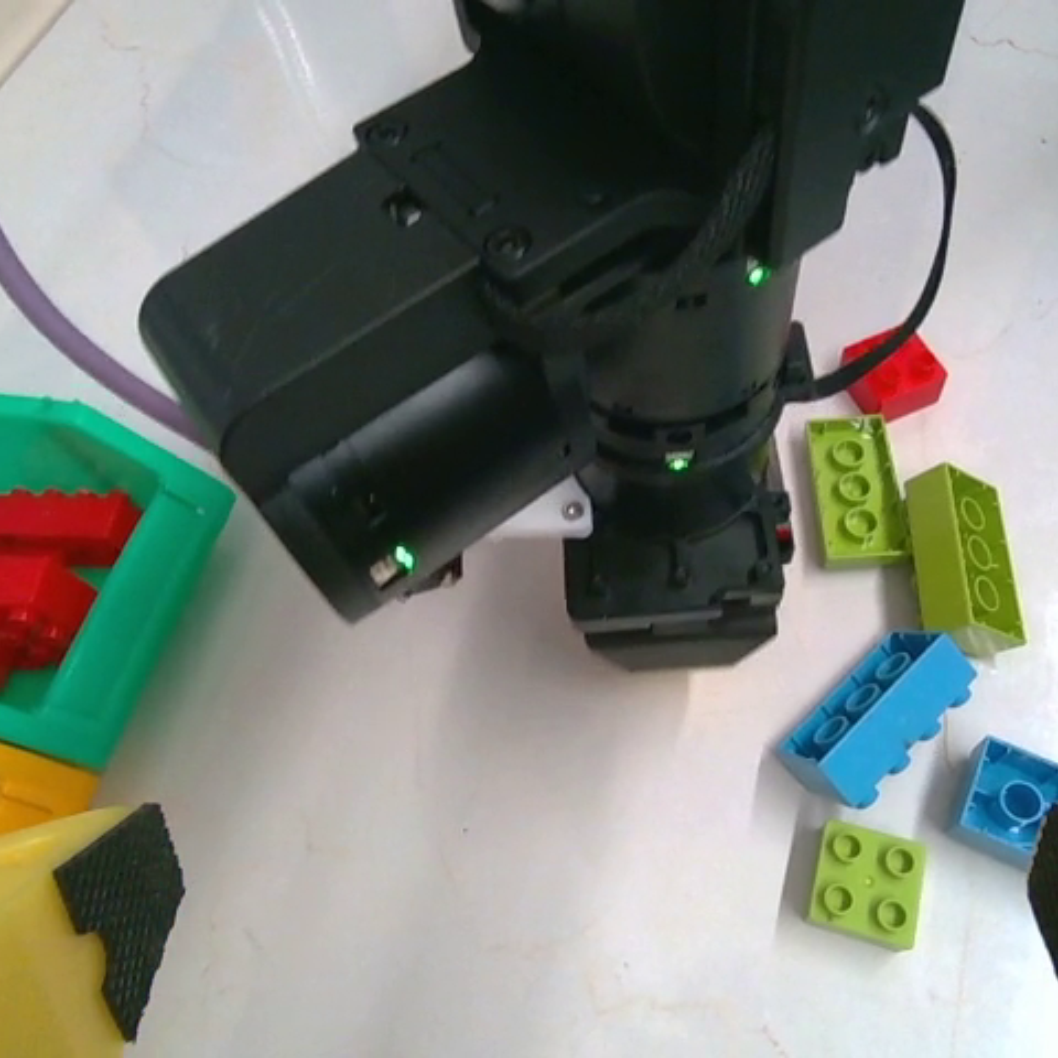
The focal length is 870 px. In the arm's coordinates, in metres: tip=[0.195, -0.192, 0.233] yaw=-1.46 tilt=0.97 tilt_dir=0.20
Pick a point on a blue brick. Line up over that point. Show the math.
Blue brick: at (854, 739)
Spot straight below the gripper: (696, 958)
Offset right in the picture ≈ 0.056 m
Offset up in the picture ≈ 0.060 m
Picture right, in the arm's axes = (cos(yaw), sin(yaw)) = (cos(-1.46), sin(-1.46)) = (0.111, -0.994)
Picture up, in the arm's axes = (-sin(yaw), cos(yaw)) = (0.994, 0.111)
Move = offset right × picture right + offset up × picture up = 0.056 × (0.111, -0.994) + 0.060 × (0.994, 0.111) = (0.066, -0.049) m
Goal = tip + move = (0.195, -0.192) + (0.066, -0.049) = (0.261, -0.241) m
Distance to move = √(0.066² + (-0.049)²) = 0.082 m
Lined up already (within 0.02 m)? 0.082 ≥ 0.02, so no
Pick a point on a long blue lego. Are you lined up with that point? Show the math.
Long blue lego: at (1015, 783)
Spot straight below the gripper: (696, 958)
Offset right in the picture ≈ 0.105 m
Offset up in the picture ≈ 0.048 m
Picture right, in the arm's axes = (cos(yaw), sin(yaw)) = (cos(-1.46), sin(-1.46)) = (0.111, -0.994)
Picture up, in the arm's axes = (-sin(yaw), cos(yaw)) = (0.994, 0.111)
Move = offset right × picture right + offset up × picture up = 0.105 × (0.111, -0.994) + 0.048 × (0.994, 0.111) = (0.059, -0.099) m
Goal = tip + move = (0.195, -0.192) + (0.059, -0.099) = (0.254, -0.291) m
Distance to move = √(0.059² + (-0.099)²) = 0.115 m
Lined up (within 0.02 m)? 0.115 ≥ 0.02, so no
